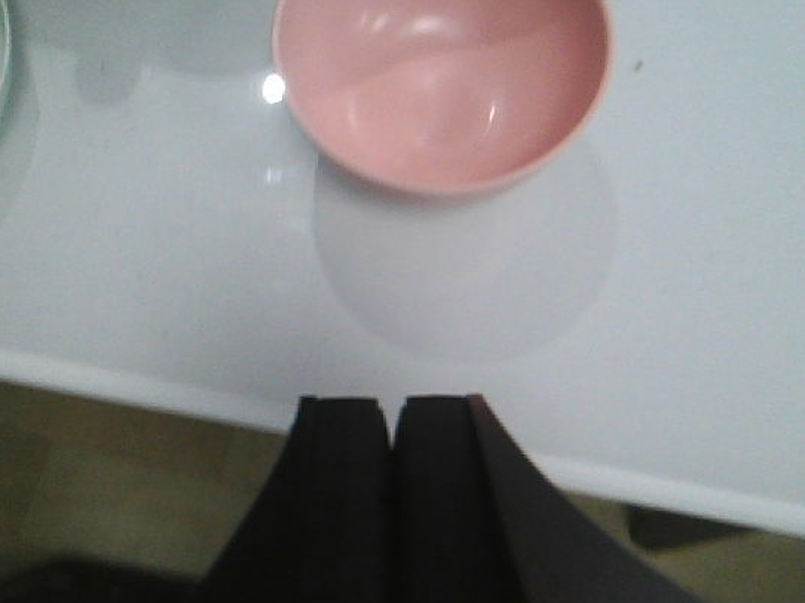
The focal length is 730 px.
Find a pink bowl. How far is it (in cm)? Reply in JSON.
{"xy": [444, 40], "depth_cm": 34.3}
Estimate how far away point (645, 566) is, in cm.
7.0
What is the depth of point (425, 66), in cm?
34.1
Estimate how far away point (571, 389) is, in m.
0.303
